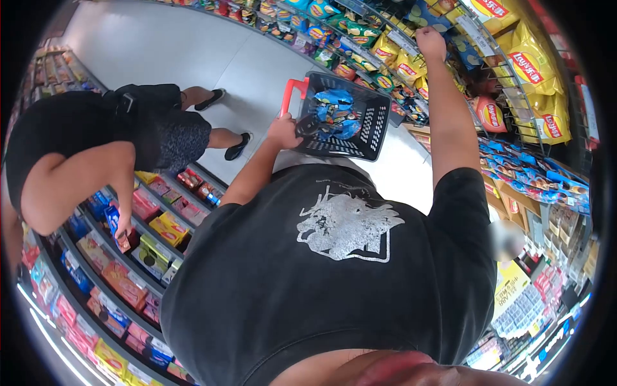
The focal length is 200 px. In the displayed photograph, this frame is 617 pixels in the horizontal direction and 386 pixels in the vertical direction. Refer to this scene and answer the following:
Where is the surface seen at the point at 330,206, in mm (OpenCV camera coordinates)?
(44, 23, 305)

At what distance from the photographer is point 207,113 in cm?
141.8

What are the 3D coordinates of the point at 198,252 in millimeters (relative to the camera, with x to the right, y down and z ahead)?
(-137, 80, 227)

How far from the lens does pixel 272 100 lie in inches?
50.87

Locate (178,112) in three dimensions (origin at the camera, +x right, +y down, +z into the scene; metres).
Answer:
(-0.519, -0.334, 0.667)

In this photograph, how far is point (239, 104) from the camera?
1345 millimetres

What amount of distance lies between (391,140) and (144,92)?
1.85m

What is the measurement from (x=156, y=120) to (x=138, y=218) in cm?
58.7

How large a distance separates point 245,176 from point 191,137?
0.53 metres

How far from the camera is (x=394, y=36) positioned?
39.4 cm

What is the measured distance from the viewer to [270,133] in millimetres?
599

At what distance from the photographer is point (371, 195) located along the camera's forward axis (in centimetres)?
42.8

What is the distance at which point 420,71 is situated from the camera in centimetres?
50.6

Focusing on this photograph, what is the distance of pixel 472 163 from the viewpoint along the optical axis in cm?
23.3

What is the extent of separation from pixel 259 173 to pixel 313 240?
0.889ft

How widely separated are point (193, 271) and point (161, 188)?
4.240 ft

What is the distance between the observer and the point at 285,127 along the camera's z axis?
61.8 centimetres

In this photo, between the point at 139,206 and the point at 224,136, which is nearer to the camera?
the point at 139,206

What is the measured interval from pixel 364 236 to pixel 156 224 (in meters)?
1.13
